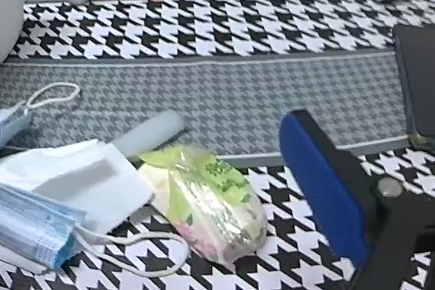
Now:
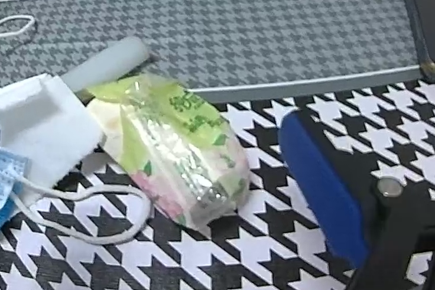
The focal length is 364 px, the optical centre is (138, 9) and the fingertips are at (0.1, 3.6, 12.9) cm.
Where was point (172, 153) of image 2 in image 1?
[209, 208]
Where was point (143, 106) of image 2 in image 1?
[187, 172]
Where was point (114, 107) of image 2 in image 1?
[162, 172]
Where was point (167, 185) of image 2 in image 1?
[205, 232]
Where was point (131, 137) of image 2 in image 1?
[176, 195]
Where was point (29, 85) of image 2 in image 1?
[90, 151]
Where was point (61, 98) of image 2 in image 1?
[116, 163]
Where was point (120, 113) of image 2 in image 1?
[167, 176]
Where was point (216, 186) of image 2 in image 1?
[243, 233]
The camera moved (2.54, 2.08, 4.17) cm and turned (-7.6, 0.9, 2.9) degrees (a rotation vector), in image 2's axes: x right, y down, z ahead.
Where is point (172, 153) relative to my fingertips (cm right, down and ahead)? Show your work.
Same point in image 1: (209, 208)
Lens distortion: too large to triangulate
Estimated depth ≈ 13.8 cm
Right of the camera ≈ 1.4 cm
Down from the camera ≈ 5.8 cm
From the fingertips = (right, down, depth) − fingertips = (1.4, 5.8, 13.8) − (0.1, 3.6, 12.9) = (1.3, 2.2, 0.9) cm
Between the fingers? no
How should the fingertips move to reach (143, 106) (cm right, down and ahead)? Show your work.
Same point in image 1: (187, 172)
Lens distortion: too large to triangulate
Estimated depth ≈ 15.3 cm
Right of the camera = (x − centre x) × depth ÷ focal length = (143 − 138) × 15.3 ÷ 364 = 0.2 cm
Down from the camera = (y − centre y) × depth ÷ focal length = (106 − 9) × 15.3 ÷ 364 = 4.1 cm
From the fingertips = (right, down, depth) − fingertips = (0.2, 4.1, 15.3) − (0.1, 3.6, 12.9) = (0.1, 0.5, 2.4) cm
Between the fingers? no
